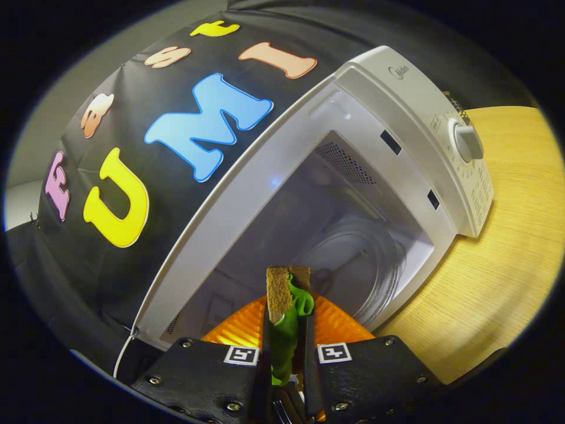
the spot at pixel x=123, y=221 or the spot at pixel x=312, y=323 nearer to camera
=> The spot at pixel x=312, y=323
What distance separates the spot at pixel x=312, y=323 from the orange ribbed toy food at x=235, y=327?
=> ~4.2 cm
Say the depth of the spot at pixel x=173, y=219.
=> ~52.0 cm
the depth at the orange ribbed toy food at x=235, y=327?
=> ~8.5 cm
I want to know how far the spot at pixel x=127, y=172 is from the spot at pixel x=252, y=101.
=> ~48.0 cm
